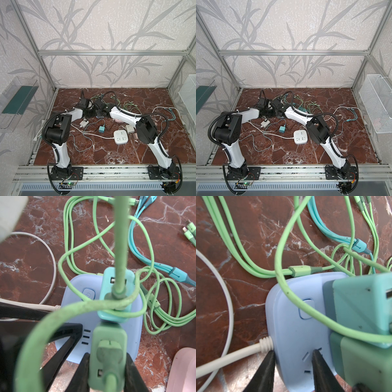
Are my fingertips within 0.054 meters of the green plug at (x=108, y=340)?
Yes.
How far is the teal plug at (x=105, y=284) from the fingertips, broken down into sideways, up-down and forward-back? No need to be exact.
Right by 0.00 meters, up by 0.05 meters and forward by 0.02 meters.
